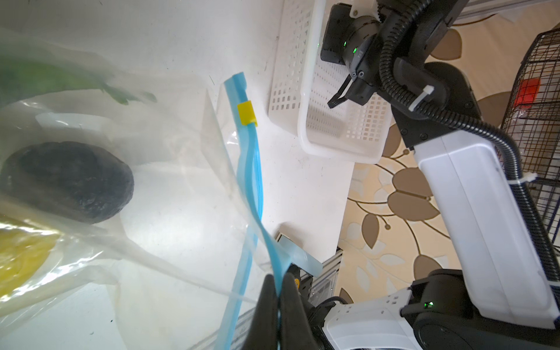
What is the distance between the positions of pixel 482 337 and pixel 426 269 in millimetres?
445

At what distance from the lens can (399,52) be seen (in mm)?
191

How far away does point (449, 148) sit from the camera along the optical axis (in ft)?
0.599

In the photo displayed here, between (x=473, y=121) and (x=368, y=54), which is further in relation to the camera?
(x=368, y=54)

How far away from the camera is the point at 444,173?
0.628ft

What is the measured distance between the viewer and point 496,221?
0.179 meters

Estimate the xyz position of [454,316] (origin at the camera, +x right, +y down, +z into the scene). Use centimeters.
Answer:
(19.6, 14.8, 21.7)

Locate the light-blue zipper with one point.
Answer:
[251, 169]

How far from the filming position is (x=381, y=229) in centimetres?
64.9

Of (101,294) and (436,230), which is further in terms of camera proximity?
(436,230)

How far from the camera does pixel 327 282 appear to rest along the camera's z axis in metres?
0.682

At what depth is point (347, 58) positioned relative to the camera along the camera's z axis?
8.86 inches

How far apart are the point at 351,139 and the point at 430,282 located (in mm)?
339

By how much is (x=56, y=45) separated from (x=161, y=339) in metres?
0.337

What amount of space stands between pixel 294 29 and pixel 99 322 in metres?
0.414

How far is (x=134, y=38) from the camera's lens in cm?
18.6

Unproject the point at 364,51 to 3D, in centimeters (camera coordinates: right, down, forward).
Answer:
(8.9, -12.0, 20.3)

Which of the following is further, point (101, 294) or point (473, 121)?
point (101, 294)
